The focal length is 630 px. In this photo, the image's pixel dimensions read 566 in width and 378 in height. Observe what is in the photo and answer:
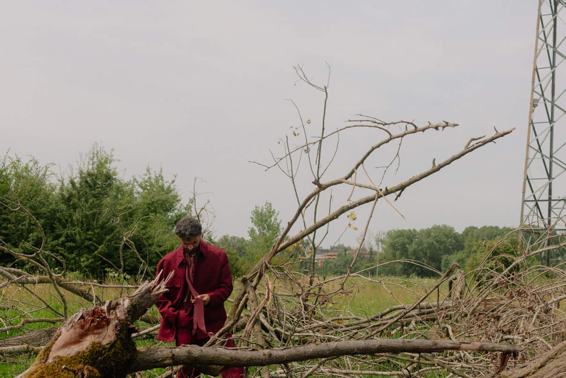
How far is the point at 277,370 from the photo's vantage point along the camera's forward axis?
4.26m

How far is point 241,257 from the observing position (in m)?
17.0

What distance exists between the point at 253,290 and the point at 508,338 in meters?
2.50

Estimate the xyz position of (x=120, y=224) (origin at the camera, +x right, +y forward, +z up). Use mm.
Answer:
(-1609, 6370, -338)

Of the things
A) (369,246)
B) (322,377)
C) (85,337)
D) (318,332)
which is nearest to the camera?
(85,337)

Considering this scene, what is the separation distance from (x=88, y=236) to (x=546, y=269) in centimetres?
1326

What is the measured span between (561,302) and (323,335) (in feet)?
10.3

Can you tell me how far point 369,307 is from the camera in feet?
27.1

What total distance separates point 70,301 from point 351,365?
13.4 feet

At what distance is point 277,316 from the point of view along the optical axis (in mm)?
5730

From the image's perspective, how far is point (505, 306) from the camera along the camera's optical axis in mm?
5150

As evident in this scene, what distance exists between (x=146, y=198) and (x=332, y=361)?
1419 cm

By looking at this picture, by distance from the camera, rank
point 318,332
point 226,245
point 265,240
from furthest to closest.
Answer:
1. point 265,240
2. point 226,245
3. point 318,332

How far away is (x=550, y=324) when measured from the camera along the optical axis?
508cm

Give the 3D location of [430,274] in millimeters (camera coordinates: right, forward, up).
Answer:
(1416, 6047, -806)

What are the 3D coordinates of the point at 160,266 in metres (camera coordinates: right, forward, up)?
(-0.89, 4.72, -0.56)

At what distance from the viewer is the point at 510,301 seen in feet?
16.5

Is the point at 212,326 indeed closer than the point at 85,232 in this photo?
Yes

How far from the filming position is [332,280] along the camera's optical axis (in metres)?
5.59

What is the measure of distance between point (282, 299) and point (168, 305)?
1.75 metres

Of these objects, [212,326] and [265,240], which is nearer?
[212,326]

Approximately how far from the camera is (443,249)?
16784mm

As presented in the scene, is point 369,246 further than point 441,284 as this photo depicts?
No
